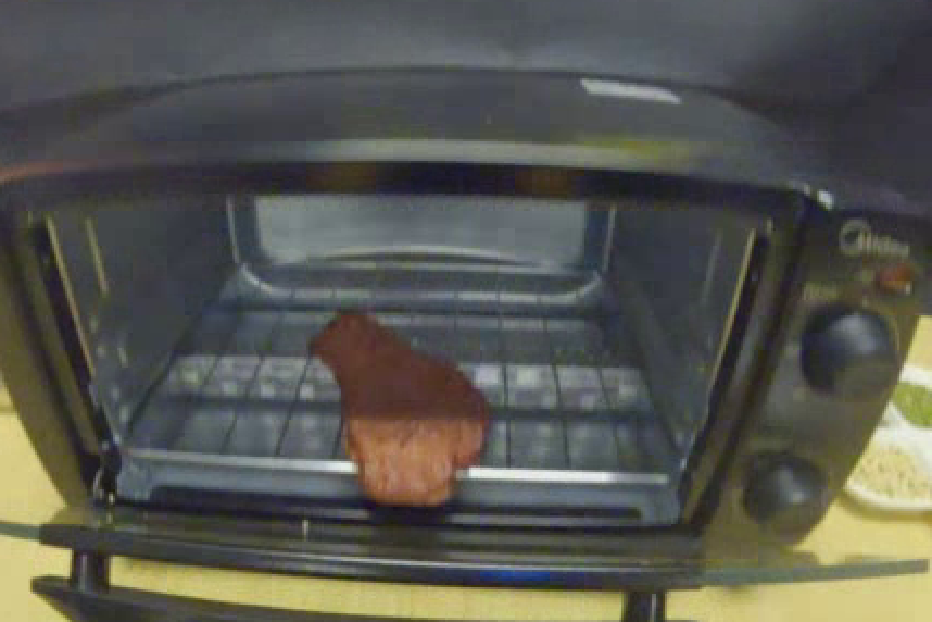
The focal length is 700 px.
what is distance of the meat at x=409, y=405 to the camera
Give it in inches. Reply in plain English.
It's about 11.1 inches away.

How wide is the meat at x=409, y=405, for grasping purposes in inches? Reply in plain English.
Looks like 2.2 inches.

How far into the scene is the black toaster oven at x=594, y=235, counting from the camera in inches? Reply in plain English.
Its depth is about 17.0 inches.

